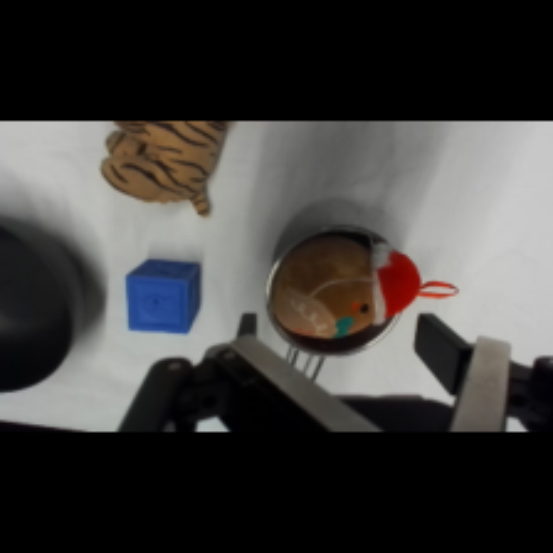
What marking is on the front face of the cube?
A raised round design

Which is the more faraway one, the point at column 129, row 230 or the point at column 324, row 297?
Farther: the point at column 129, row 230

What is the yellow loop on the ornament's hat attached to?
The loop is red, not yellow, and it is attached to the tip of the hat.

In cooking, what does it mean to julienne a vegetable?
Cut it into thin strips

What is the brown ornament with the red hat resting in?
A round metal container with a wire handle

